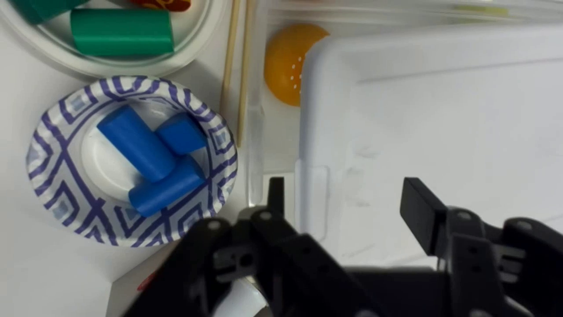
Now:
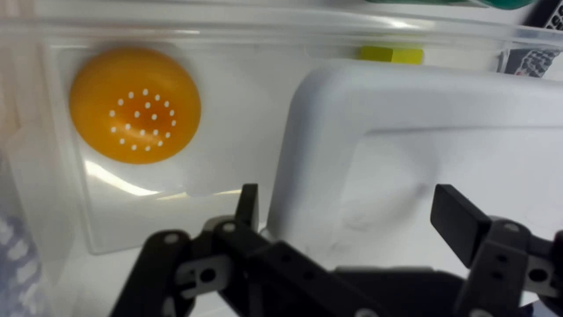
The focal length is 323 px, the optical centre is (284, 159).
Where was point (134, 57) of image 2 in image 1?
[308, 30]
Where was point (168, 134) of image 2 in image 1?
hidden
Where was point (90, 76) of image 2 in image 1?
[281, 42]
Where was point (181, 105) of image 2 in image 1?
hidden
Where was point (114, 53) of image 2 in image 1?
[295, 28]
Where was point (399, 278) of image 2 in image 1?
on the gripper
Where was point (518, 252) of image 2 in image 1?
on the gripper
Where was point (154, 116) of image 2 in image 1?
hidden
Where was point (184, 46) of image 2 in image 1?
[334, 25]
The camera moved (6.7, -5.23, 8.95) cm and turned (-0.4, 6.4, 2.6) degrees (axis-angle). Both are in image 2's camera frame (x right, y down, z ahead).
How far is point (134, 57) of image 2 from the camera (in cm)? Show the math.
Same point in image 1: (308, 30)
Lens distortion: small
Without the rotation = (308, 30) rotated by (0.4, -6.4, -2.6) degrees = (266, 27)
Shift in x = 266 − 134 = 132 px
Pixels from centre = 266 − 284 = -18 px
Depth = (focal length × move right − pixels from centre × move ahead) / shift = (323 × 6.7 − (-18) × 8.95) / 132 = (2164.1 − (-161.1)) / 132 = 2325.2 / 132 = 17.6 cm
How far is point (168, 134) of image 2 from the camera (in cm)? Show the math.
Same point in image 1: hidden, so can't triangulate
Depth by eye ≈ 18.9 cm
